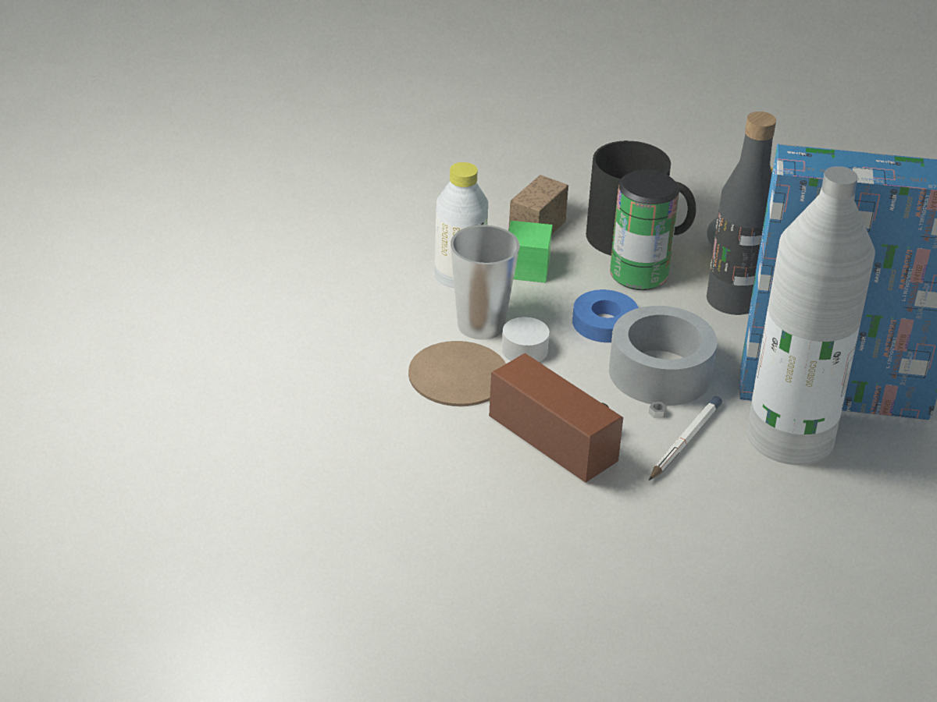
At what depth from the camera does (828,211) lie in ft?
5.30

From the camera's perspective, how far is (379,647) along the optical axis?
61.33 inches

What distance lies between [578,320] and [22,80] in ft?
2.81

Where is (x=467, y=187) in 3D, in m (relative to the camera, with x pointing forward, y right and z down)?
(1.917, -0.001, -0.176)

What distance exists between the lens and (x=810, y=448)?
5.759ft

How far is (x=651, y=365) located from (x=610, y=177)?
10.75 inches

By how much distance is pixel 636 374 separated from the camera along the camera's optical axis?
182.0 cm

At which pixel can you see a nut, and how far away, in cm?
(657, 409), 182.6 cm

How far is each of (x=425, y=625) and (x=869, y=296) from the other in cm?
54.8

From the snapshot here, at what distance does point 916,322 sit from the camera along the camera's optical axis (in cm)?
175.7

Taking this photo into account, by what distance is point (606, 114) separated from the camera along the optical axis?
2.29 m

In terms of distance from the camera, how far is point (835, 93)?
7.725ft

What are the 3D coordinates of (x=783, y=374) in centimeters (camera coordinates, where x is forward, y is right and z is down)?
(170.8, 30.1, 2.2)

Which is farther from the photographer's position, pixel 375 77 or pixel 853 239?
pixel 375 77

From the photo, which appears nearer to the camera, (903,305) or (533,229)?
(903,305)

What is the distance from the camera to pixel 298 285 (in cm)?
197.4

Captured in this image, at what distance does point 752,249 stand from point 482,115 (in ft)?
1.66

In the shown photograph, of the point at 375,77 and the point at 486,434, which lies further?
the point at 375,77
